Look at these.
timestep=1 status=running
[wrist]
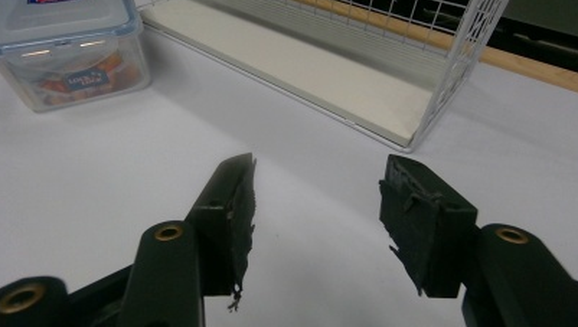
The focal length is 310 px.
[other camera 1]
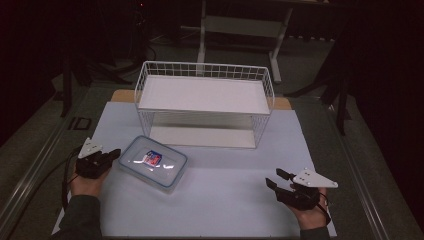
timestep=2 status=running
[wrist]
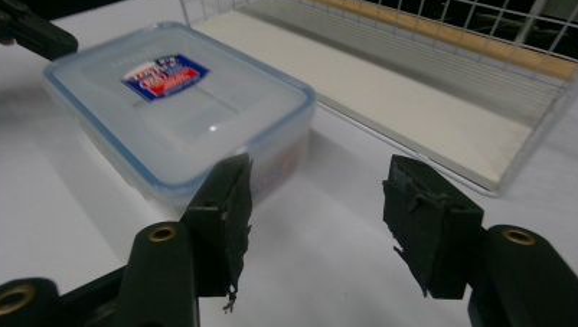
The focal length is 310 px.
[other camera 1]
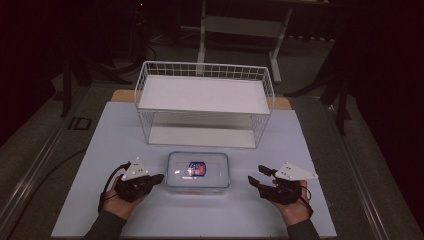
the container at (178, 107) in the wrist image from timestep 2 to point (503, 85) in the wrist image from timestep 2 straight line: 12.0 inches.
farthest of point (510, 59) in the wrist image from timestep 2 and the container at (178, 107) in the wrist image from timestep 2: Point (510, 59) in the wrist image from timestep 2.
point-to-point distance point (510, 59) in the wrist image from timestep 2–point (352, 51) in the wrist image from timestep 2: 6.9 inches.
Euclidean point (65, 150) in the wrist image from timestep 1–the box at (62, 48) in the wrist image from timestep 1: 3.4 inches.
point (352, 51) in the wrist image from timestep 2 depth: 14.2 inches.
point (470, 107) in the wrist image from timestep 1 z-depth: 12.5 inches.
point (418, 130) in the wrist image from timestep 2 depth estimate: 10.5 inches.
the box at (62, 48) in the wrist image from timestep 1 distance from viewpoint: 10.3 inches.
